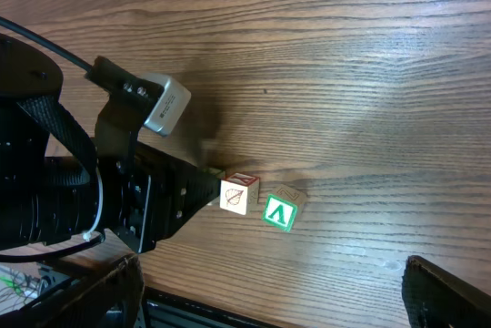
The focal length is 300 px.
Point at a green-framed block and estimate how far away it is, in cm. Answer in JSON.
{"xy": [280, 210], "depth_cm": 27.2}
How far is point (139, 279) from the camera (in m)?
0.094
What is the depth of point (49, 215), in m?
0.179
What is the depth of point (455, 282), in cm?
7.2
